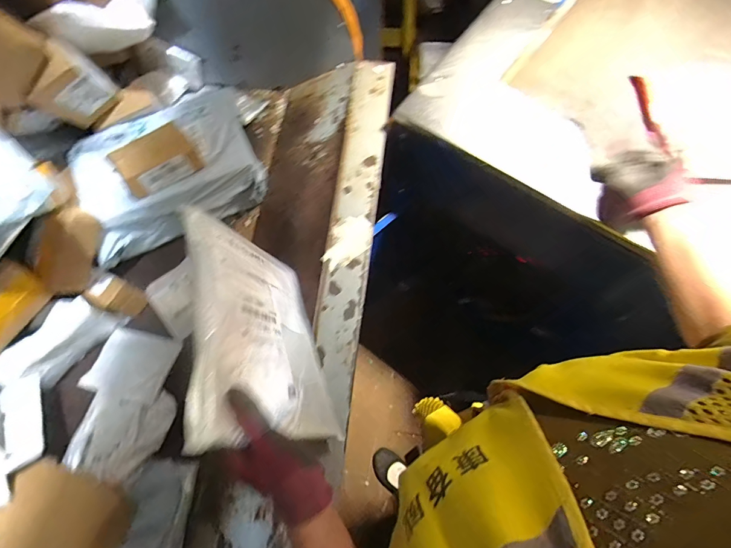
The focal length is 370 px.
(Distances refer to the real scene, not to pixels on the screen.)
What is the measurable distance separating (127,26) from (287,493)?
2.153ft

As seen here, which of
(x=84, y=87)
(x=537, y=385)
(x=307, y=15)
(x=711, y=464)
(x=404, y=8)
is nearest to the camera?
(x=711, y=464)

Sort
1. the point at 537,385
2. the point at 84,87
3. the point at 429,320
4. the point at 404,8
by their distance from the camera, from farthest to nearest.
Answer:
the point at 404,8 → the point at 429,320 → the point at 84,87 → the point at 537,385

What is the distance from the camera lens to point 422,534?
28.7cm

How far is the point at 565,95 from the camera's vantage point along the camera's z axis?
2.299 feet

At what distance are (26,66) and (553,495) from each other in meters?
0.766

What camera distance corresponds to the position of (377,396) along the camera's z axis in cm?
130.1

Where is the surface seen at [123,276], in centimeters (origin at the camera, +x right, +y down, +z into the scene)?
(-44.3, 0.4, 68.6)

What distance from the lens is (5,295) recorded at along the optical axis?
507 millimetres

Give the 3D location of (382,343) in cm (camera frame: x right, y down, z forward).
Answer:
(6.0, 24.9, 135.2)

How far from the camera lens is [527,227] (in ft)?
2.195

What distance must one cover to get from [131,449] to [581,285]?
0.777m

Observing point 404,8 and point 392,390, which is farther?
point 404,8

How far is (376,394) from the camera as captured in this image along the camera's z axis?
1.302 meters

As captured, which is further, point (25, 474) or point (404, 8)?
point (404, 8)

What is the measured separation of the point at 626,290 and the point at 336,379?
488 millimetres

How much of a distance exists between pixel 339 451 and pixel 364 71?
2.199 ft

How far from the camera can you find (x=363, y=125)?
67.6 centimetres

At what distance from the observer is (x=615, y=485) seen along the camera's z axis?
0.233 metres

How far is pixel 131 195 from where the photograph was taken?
603mm

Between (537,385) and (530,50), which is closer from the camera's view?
(537,385)

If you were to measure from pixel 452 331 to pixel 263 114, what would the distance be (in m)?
0.848

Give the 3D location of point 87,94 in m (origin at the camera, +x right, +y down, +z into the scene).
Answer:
(-0.446, -0.288, 0.600)
